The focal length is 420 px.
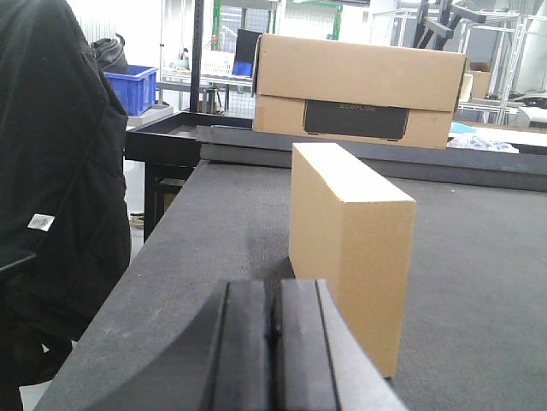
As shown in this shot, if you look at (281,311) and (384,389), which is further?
(281,311)

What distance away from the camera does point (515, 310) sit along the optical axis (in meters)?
0.466

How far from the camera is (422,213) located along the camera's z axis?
2.506 ft

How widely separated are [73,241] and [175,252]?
0.398 m

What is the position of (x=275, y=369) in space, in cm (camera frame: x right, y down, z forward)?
(0.2, 3.4, 7.8)

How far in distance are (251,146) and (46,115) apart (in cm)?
43.4

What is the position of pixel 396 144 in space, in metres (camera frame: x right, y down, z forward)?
(0.323, -0.102, 1.034)

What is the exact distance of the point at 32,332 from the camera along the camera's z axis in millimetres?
870

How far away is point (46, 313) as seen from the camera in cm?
83.0

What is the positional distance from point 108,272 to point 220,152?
14.32 inches

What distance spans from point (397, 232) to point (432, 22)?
5.653 ft

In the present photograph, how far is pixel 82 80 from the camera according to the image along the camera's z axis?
865 millimetres

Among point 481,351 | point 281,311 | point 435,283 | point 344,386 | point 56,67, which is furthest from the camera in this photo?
point 56,67

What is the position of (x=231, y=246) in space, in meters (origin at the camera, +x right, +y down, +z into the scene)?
(-0.044, 0.081, 0.565)

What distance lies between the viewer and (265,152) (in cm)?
100.7

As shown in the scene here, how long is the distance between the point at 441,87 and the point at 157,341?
88.5cm

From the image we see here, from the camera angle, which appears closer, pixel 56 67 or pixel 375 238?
pixel 375 238

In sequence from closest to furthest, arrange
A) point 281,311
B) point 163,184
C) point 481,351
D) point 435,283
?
1. point 281,311
2. point 481,351
3. point 435,283
4. point 163,184

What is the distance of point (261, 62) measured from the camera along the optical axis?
3.141ft

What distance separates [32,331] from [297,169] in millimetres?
724

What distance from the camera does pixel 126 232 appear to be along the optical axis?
944mm

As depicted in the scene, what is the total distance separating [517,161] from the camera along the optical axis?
1.001 m

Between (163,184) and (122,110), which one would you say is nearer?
(122,110)
